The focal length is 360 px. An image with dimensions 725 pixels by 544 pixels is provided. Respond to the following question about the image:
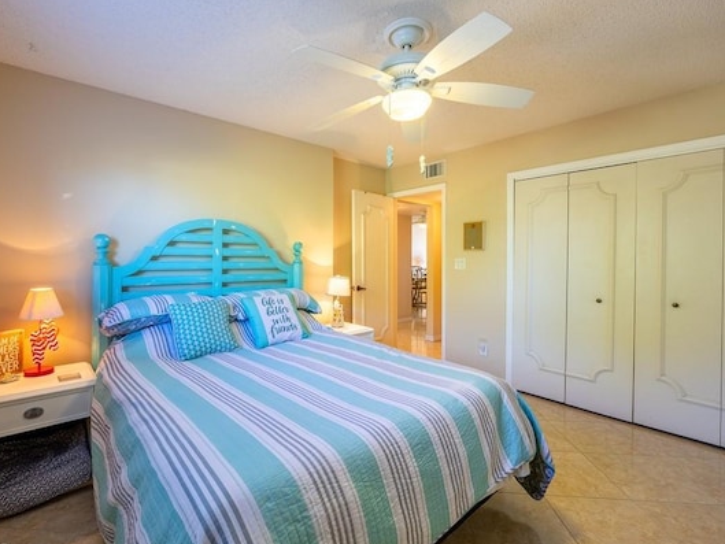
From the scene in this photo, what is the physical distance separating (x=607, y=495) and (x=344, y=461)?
1.77 meters

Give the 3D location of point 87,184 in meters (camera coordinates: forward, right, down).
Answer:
(2.37, -1.83, -0.58)

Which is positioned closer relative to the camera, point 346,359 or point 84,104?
point 346,359

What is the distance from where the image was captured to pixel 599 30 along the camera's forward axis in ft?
6.07

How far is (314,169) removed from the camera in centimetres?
361

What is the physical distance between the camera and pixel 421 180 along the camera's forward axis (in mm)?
4182

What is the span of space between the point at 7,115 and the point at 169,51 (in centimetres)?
108

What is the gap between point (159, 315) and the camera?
2228 millimetres

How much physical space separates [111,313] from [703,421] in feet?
12.8

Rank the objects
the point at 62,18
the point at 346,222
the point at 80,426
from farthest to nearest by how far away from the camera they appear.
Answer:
the point at 346,222 > the point at 80,426 > the point at 62,18

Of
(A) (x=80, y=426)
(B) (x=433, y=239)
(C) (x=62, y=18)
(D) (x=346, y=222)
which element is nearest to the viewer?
(C) (x=62, y=18)

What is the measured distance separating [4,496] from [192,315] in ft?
3.81

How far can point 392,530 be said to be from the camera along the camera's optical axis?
1125mm

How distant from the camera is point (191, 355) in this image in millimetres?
2033

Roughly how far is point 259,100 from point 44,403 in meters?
2.25

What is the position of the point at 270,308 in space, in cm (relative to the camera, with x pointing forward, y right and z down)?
(249, -64, 26)

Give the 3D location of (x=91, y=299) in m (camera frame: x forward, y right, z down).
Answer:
(2.38, -1.81, 0.18)

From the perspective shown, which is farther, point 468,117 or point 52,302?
point 468,117

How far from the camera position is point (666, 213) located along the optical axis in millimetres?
2644

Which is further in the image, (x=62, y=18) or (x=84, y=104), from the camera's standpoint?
(x=84, y=104)

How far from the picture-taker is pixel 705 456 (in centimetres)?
236

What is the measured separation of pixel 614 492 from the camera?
2.01 metres

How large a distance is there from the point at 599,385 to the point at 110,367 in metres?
3.45
